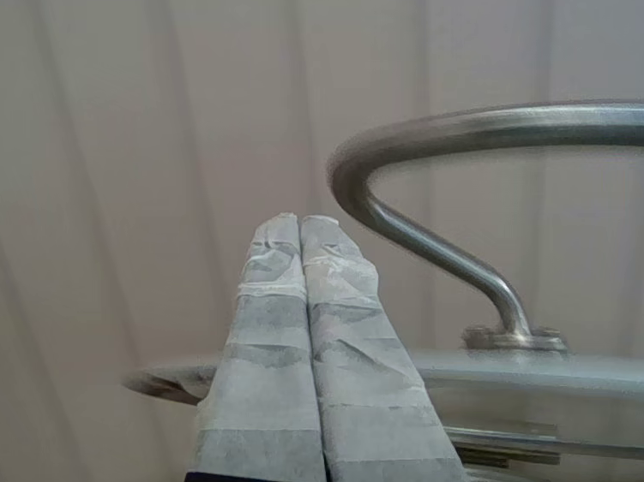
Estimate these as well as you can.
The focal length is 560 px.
does the point at [135, 91] sit closer to the lens than the point at [635, 187] does
(yes/no)
yes

If I'm looking through this camera, how far away is the point at [238, 88]? Report lengths in millimetres. Tell me briefly.
Estimated at 361 millimetres.

The point at [335, 61]: less than 210 millimetres from camera? (yes/no)
no

Between the point at [111, 34] and the point at [455, 31], how far is it? Report lengths in millimetres. Tell me briefly.
Close to 212 millimetres.

If I drew a straight line from the point at [406, 39] to the point at [635, 187], how long would it be? Report lengths in millimetres. Tell me briefly.
195 millimetres or so.

need distance the point at [238, 88] to the point at [335, 61]
Report lengths in millimetres. Tell me briefly.
Roughly 63 millimetres.

the depth at the point at [111, 34]? Report lengths in millimetres. Tell me briefly.
About 337 millimetres.

